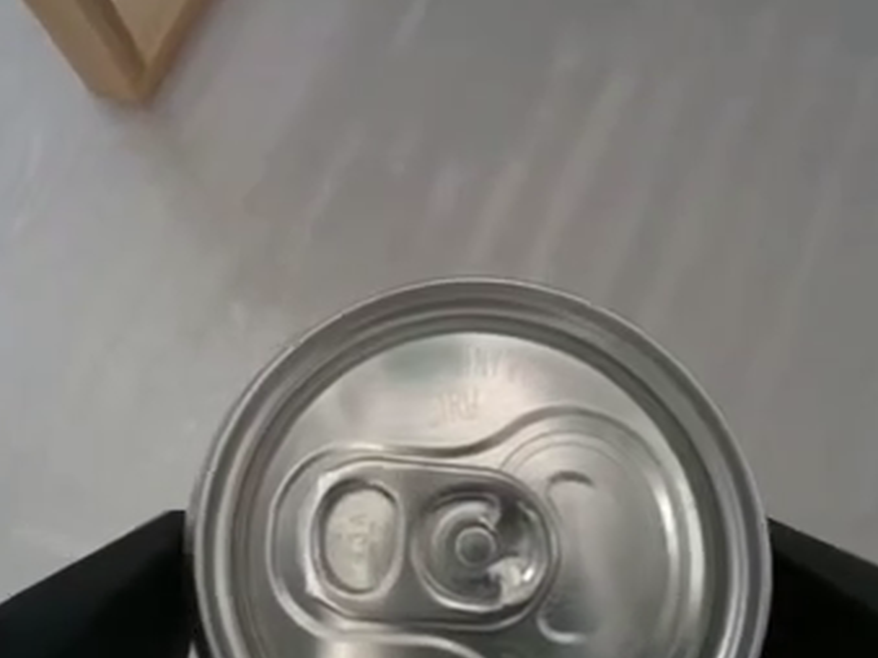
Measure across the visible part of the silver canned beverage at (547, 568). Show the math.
Real size ≈ 5.7 cm
Opposite edges: (192, 568), (767, 568)
Size in pixels = 767 - 192 = 575 px
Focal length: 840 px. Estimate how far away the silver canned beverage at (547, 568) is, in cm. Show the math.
Depth = focal length * real size / size in pixels = 840 * 5.7 / 575 = 8.3 cm
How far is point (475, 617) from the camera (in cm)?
8.3
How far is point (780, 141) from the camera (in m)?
0.215
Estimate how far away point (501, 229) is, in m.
0.216
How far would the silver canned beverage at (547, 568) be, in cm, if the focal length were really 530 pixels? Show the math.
Depth = focal length * real size / size in pixels = 530 * 5.7 / 575 = 5.3 cm
